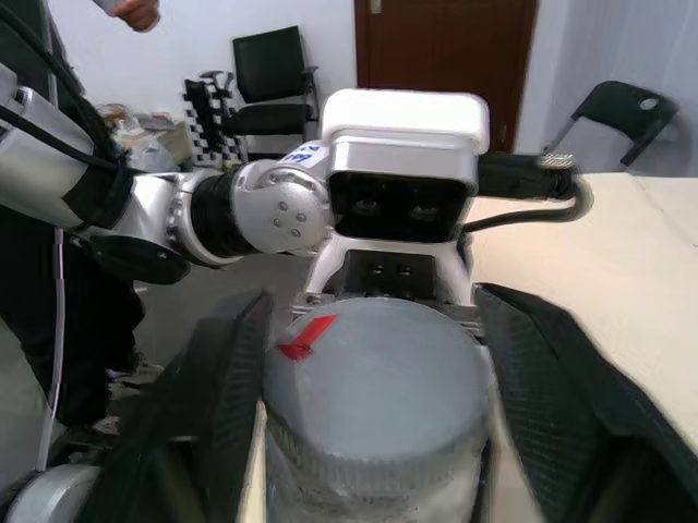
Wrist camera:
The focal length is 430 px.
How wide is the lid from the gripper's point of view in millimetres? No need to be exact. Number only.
43

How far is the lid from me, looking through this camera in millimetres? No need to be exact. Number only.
81

